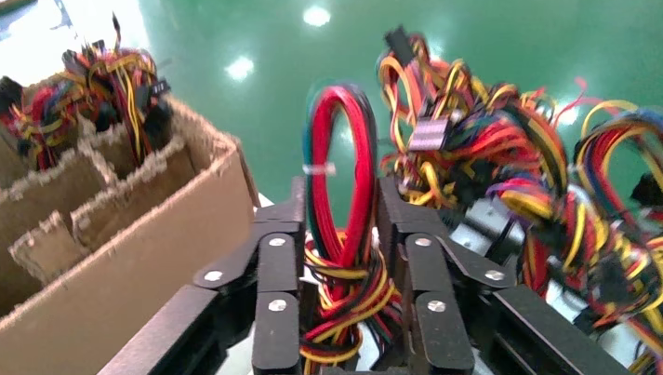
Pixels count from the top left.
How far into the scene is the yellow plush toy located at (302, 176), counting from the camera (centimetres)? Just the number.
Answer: No yellow plush toy in view.
Give the pixel coordinates of the brown pulp-cardboard box.
Answer: (105, 264)
Distance from the surface at (637, 249) to the surface at (34, 161) (centimetres)? Just the number.
Answer: 54.5
The surface at (478, 147) is less than 40 cm from camera, true? Write 1 for yes and 0 for no.
Answer: 1
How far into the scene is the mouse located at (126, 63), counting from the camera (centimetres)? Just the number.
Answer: No mouse visible.
